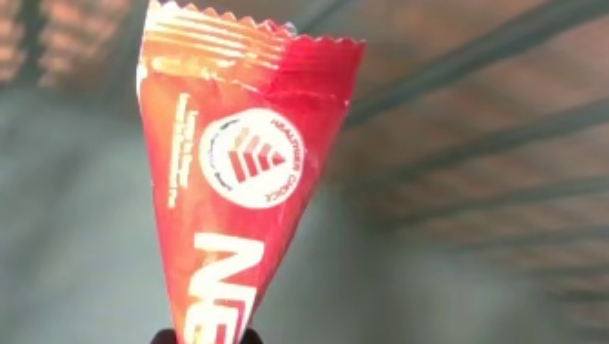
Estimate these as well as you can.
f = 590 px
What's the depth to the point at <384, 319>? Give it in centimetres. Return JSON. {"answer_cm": 32.1}
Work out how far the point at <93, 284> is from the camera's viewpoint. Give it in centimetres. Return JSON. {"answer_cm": 25.6}
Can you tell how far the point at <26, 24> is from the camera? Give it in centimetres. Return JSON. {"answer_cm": 22.1}
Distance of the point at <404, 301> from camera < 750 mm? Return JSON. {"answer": true}
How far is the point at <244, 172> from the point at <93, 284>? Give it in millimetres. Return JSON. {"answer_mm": 205}
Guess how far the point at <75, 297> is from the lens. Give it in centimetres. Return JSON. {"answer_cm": 25.2}
